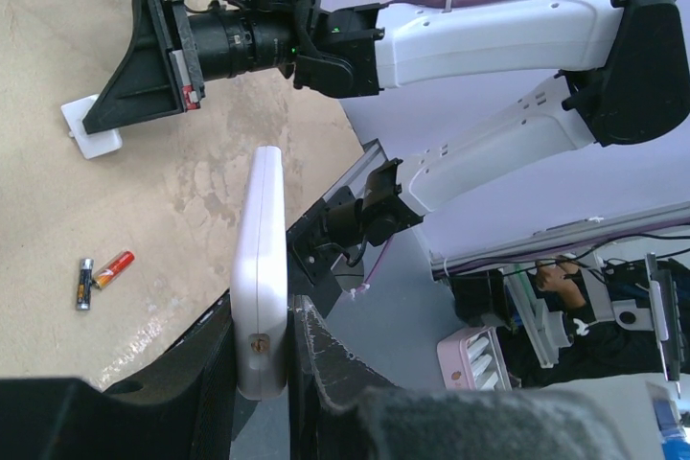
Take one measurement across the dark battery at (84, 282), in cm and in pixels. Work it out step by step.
Actual span ≈ 4.2 cm
Opposite edges: (82, 310), (86, 258)
Span in pixels = √((86 - 82)² + (310 - 258)²) = 52 px
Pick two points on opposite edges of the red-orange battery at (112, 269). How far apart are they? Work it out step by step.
Actual span ≈ 4.3 cm
Opposite edges: (94, 286), (131, 252)
Span in pixels = √((131 - 94)² + (286 - 252)²) = 50 px
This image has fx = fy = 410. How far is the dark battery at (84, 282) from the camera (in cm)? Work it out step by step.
Depth = focal length × actual span / span in pixels = 410 × 4.2 / 52 = 33.1 cm
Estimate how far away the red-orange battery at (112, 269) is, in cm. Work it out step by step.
Depth = focal length × actual span / span in pixels = 410 × 4.3 / 50 = 35.3 cm
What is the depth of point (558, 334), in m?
1.33
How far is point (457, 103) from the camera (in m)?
0.72
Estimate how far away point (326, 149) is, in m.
0.69
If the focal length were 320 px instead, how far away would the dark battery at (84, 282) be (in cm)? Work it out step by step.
Depth = focal length × actual span / span in pixels = 320 × 4.2 / 52 = 25.8 cm
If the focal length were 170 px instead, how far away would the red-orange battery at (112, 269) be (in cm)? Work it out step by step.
Depth = focal length × actual span / span in pixels = 170 × 4.3 / 50 = 14.6 cm
